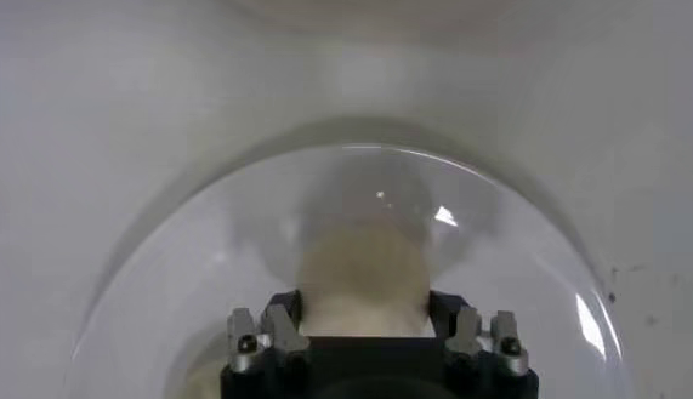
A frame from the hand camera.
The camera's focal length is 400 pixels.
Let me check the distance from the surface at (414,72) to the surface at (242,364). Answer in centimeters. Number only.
19.8

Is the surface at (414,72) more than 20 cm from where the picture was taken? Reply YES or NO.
YES

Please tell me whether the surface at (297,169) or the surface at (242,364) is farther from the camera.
surface at (297,169)

